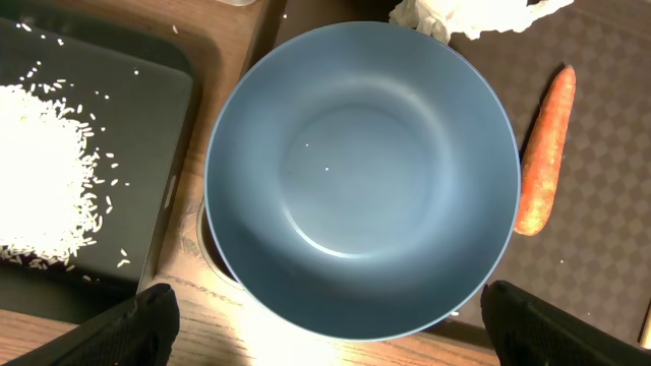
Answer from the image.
[request] Consider the carrot. Is the dark bowl at column 362, row 166 to its right or its left in the image?
[reply] left
[request] Would the white tissue come within reach after the fingertips travel 400 mm straight toward it?
[reply] yes
